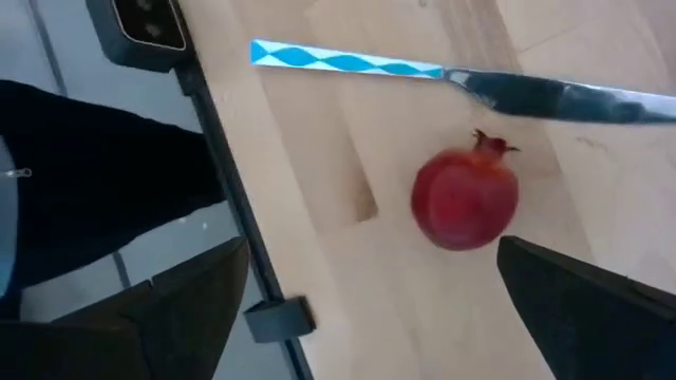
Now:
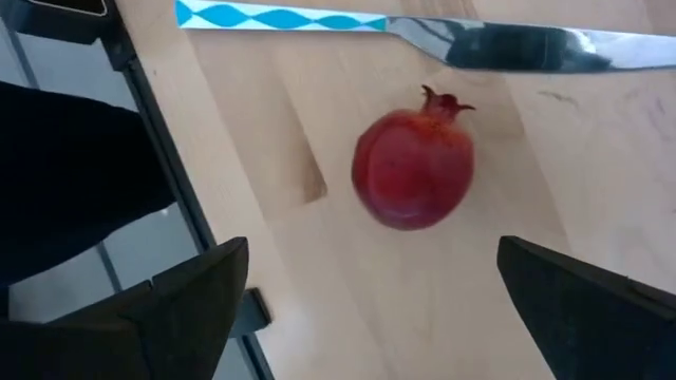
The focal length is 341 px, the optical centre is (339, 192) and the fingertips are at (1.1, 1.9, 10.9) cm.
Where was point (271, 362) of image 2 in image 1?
[312, 364]
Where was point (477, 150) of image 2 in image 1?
[521, 185]
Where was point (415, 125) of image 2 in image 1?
[470, 162]
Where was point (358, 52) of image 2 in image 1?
[415, 95]
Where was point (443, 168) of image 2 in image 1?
[492, 199]
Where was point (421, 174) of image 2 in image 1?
[474, 204]
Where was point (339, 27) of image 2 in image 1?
[399, 73]
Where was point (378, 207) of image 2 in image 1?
[435, 231]
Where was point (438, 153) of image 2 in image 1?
[489, 187]
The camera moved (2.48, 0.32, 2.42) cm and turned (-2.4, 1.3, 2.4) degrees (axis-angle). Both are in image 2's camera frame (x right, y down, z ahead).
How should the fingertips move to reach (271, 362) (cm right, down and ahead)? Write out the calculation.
Same point in image 1: (312, 364)
Lens distortion: small
Without the rotation = (312, 364) rotated by (2.4, -1.3, -2.4) degrees = (312, 348)
Shift in x = 312 - 271 = 41 px
Pixels from centre = 312 - 339 = -27 px
Depth = (focal length * move right - pixels from centre * move ahead) / shift = (341 * 2.48 - (-27) * 2.42) / 41 = (845.68 - (-65.34)) / 41 = 911.02 / 41 = 22.2 cm
Right of the camera = (x - centre x) * depth / focal length = (271 - 339) * 22.2 / 341 = -4.4 cm
Down from the camera = (y - centre y) * depth / focal length = (362 - 192) * 22.2 / 341 = 11.1 cm
From the fingertips = (right, down, depth) - fingertips = (-4.4, 11.1, 22.2) - (1.1, 1.9, 10.9) = (-5.5, 9.2, 11.3) cm
Would the fingertips close on that exact spot? no
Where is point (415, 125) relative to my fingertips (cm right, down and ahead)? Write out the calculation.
Same point in image 1: (470, 162)
Lens distortion: small
Without the rotation = (470, 162) rotated by (2.4, -1.3, -2.4) degrees = (460, 143)
Shift in x = 460 - 415 = 45 px
Pixels from centre = 460 - 339 = 121 px
Depth = (focal length * move right - pixels from centre * move ahead) / shift = (341 * 2.48 - 121 * 2.42) / 45 = (845.68 - 292.82) / 45 = 552.86 / 45 = 12.3 cm
Right of the camera = (x - centre x) * depth / focal length = (415 - 339) * 12.3 / 341 = 2.7 cm
Down from the camera = (y - centre y) * depth / focal length = (125 - 192) * 12.3 / 341 = -2.4 cm
From the fingertips = (right, down, depth) - fingertips = (2.7, -2.4, 12.3) - (1.1, 1.9, 10.9) = (1.6, -4.3, 1.4) cm
Would the fingertips close on that exact spot? no
